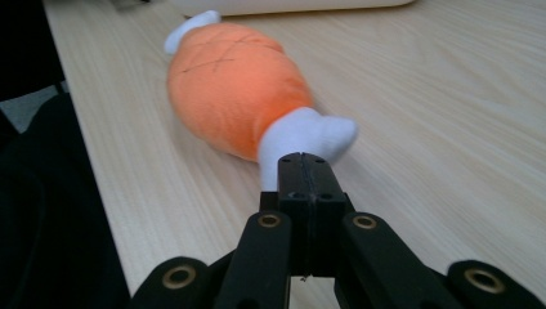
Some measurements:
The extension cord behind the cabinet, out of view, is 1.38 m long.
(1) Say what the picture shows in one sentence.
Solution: A black gripper is reaching toward an orange and white plush toy shaped like meat on a bone, which lies on a light wood tabletop.
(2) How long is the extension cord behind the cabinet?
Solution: 1.38 m
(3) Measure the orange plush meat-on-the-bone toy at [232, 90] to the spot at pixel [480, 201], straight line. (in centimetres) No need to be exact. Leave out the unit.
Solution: 14
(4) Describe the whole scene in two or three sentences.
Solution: A light wood-grain table fills most of the view, with an orange plush toy with white ends lying on it. A black gripper comes in from the bottom with its tip by the toy's near white end. Part of a pale object shows at the top edge, and the area left of the table is dark.
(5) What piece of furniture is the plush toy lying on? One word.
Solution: Table
